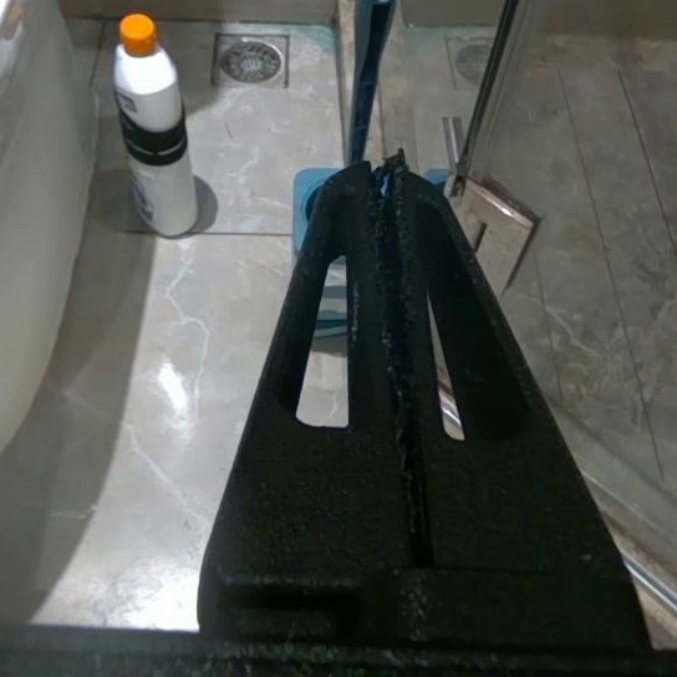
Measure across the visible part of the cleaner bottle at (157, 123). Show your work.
Actual size ≈ 6.1 cm
Endpoints: (122, 130), (183, 119)
Size in pixels = √((183 − 122)² + (130 − 119)²) = 62 px
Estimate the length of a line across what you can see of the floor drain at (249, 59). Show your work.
Actual size ≈ 9.6 cm
Endpoints: (215, 59), (285, 61)
Size in pixels = √((285 − 215)² + (61 − 59)²) = 70 px
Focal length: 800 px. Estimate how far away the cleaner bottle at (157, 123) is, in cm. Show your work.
Depth = focal length × actual size / size in pixels = 800 × 6.1 / 62 = 78.7 cm
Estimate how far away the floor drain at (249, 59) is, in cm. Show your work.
Depth = focal length × actual size / size in pixels = 800 × 9.6 / 70 = 109.7 cm
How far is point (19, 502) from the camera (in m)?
0.72
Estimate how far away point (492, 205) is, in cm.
54.5
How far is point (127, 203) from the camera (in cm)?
93.4
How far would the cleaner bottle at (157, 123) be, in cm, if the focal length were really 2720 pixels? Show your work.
Depth = focal length × actual size / size in pixels = 2720 × 6.1 / 62 = 267.6 cm
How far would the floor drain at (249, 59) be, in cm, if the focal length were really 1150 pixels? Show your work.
Depth = focal length × actual size / size in pixels = 1150 × 9.6 / 70 = 157.7 cm
